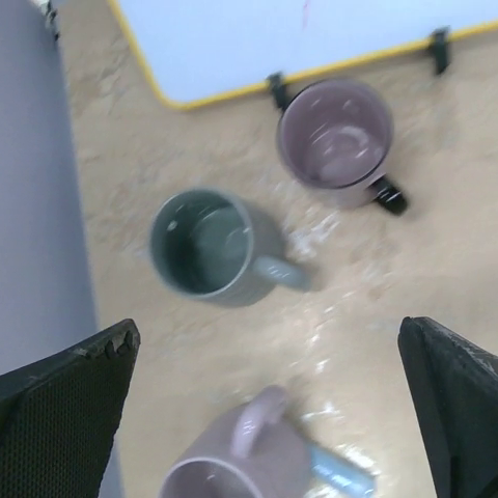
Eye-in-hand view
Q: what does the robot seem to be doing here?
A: probably picking up or moving mugs
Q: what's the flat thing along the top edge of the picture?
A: it's a white board-like panel with a yellow edge.
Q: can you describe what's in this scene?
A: a few mugs in purple and grey-green shades sit on a shiny beige surface, seen from above between two dark gripper fingers. a white board with a yellow edge and black clips is at the top, and a light blue object is partly visible near the bottom.
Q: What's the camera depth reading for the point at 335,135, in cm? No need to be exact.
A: The camera is 39 cm from the point at 335,135.
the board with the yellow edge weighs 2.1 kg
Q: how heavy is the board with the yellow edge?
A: it weighs 2.1 kg.
